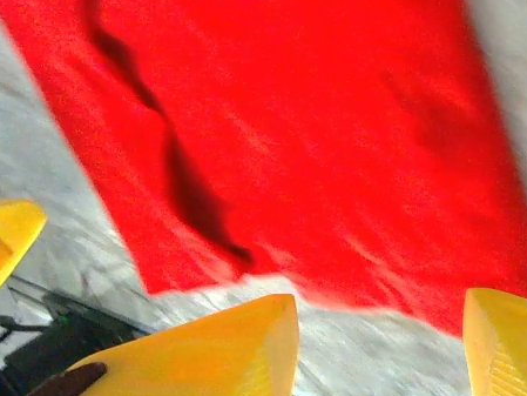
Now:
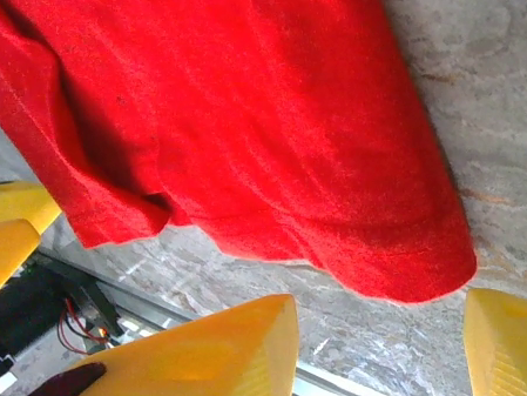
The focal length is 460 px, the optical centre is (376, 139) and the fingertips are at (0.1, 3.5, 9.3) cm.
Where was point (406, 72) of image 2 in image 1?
[514, 156]
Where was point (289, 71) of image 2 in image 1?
[418, 152]
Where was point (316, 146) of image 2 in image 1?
[431, 211]
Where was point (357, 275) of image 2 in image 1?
[445, 321]
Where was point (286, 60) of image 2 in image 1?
[418, 144]
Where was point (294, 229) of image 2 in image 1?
[388, 281]
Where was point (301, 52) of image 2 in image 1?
[432, 139]
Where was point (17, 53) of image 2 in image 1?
[132, 118]
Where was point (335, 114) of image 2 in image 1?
[455, 186]
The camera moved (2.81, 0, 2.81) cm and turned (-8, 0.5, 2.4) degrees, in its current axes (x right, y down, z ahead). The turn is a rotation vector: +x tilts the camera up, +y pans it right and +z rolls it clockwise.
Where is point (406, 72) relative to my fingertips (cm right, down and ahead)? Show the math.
Match in image 1: (514, 156)
Lens distortion: small
Corrected for the turn = (514, 156) rotated by (8, -0.5, -2.4) degrees = (510, 86)
Parallax in x = 510 − 406 = 104 px
Pixels from centre = 510 − 376 = 134 px
Depth = (focal length × move right − pixels from centre × move ahead) ÷ parallax = (460 × 2.81 − 134 × 2.81) ÷ 104 = (1292.6 − 376.54) ÷ 104 = 916.06 ÷ 104 = 8.8 cm
Right of the camera = (x − centre x) × depth ÷ focal length = (406 − 376) × 8.8 ÷ 460 = 0.6 cm
Down from the camera = (y − centre y) × depth ÷ focal length = (72 − 139) × 8.8 ÷ 460 = -1.3 cm
From the fingertips = (right, down, depth) − fingertips = (0.6, -1.3, 8.8) − (0.1, 3.5, 9.3) = (0.5, -4.8, -0.5) cm
Would the fingertips close on that exact spot? no
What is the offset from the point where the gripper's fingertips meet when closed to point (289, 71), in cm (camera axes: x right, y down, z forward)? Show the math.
Match in image 1: (418, 152)
Lens distortion: small
Corrected for the turn = (418, 152) rotated by (8, -0.5, -2.4) degrees = (413, 86)
Parallax in x = 413 − 289 = 124 px
Pixels from centre = 413 − 376 = 37 px
Depth = (focal length × move right − pixels from centre × move ahead) ÷ parallax = (460 × 2.81 − 37 × 2.81) ÷ 124 = (1292.6 − 103.97) ÷ 124 = 1188.63 ÷ 124 = 9.6 cm
Right of the camera = (x − centre x) × depth ÷ focal length = (289 − 376) × 9.6 ÷ 460 = -1.8 cm
Down from the camera = (y − centre y) × depth ÷ focal length = (71 − 139) × 9.6 ÷ 460 = -1.4 cm
From the fingertips = (right, down, depth) − fingertips = (-1.8, -1.4, 9.6) − (0.1, 3.5, 9.3) = (-1.9, -4.9, 0.3) cm
Would the fingertips close on that exact spot? no
